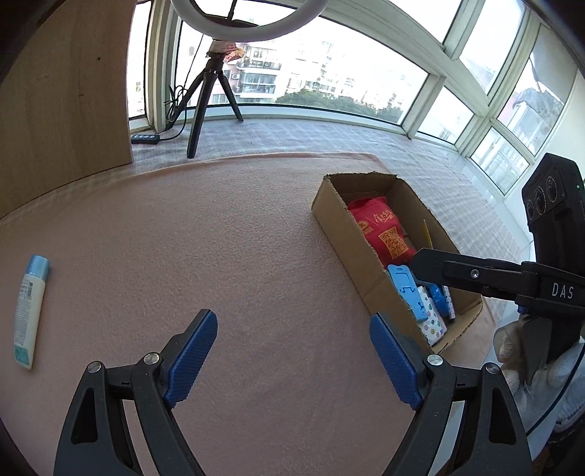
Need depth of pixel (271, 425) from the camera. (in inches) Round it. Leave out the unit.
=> 6
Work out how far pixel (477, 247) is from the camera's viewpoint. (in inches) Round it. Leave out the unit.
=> 18
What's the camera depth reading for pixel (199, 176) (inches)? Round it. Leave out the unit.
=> 12
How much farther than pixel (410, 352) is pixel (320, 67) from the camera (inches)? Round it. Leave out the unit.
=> 16
